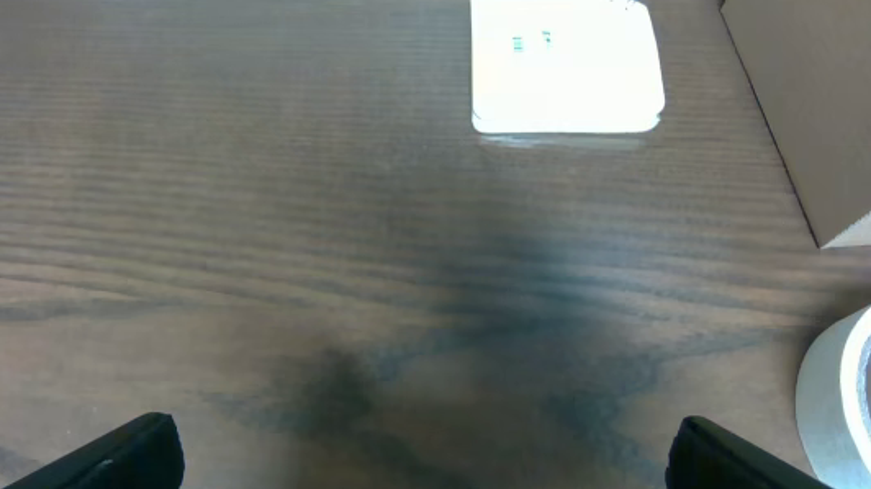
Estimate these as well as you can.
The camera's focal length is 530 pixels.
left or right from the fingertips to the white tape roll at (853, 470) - right
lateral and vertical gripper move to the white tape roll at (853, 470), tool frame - right 124 millimetres; down 47 millimetres
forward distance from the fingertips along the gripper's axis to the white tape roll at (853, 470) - 37 millimetres
